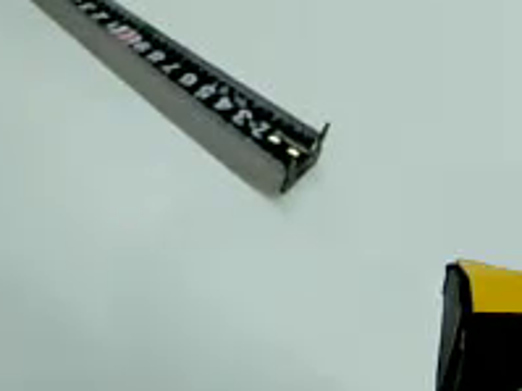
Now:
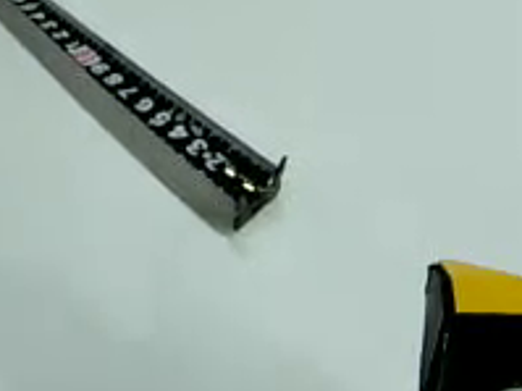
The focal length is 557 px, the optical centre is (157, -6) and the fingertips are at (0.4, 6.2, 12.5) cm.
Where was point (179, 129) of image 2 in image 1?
[224, 101]
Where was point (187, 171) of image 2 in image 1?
[233, 140]
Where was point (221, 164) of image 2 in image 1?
[267, 131]
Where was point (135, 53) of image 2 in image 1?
[172, 33]
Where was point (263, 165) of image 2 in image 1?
[306, 131]
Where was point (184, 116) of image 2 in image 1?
[228, 89]
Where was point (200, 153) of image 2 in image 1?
[246, 122]
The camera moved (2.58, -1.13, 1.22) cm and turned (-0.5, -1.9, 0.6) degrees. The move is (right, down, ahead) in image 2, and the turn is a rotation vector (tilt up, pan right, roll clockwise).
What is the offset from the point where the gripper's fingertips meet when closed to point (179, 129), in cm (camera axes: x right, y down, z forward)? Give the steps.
In image 1: (224, 101)
Lens distortion: small
Corrected for the turn = (224, 101) rotated by (0.5, 1.9, -0.6) degrees = (244, 96)
Disparity in x = 244 - 179 = 65 px
Pixels from centre = 244 - 157 = 87 px
Depth = (focal length × move right - pixels from centre × move ahead) / disparity = (557 × 2.58 - 87 × 1.22) / 65 = (1437.06 - 106.14) / 65 = 1330.92 / 65 = 20.5 cm
Right of the camera = (x - centre x) × depth / focal length = (179 - 157) × 20.5 / 557 = 0.8 cm
Down from the camera = (y - centre y) × depth / focal length = (129 - (-6)) × 20.5 / 557 = 5.0 cm
Offset = (right, down, depth) - fingertips = (0.8, 5.0, 20.5) - (0.4, 6.2, 12.5) = (0.4, -1.2, 8.0) cm
Is that point where the fingertips would close? no
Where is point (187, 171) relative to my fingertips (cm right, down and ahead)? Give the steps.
In image 1: (233, 140)
Lens distortion: small
Corrected for the turn = (233, 140) rotated by (0.5, 1.9, -0.6) degrees = (253, 135)
Disparity in x = 253 - 187 = 66 px
Pixels from centre = 253 - 157 = 96 px
Depth = (focal length × move right - pixels from centre × move ahead) / disparity = (557 × 2.58 - 96 × 1.22) / 66 = (1437.06 - 117.12) / 66 = 1319.94 / 66 = 20.0 cm
Right of the camera ≈ 1.1 cm
Down from the camera ≈ 6.6 cm
Offset = (right, down, depth) - fingertips = (1.1, 6.6, 20.0) - (0.4, 6.2, 12.5) = (0.7, 0.4, 7.5) cm
Is that point where the fingertips would close? no
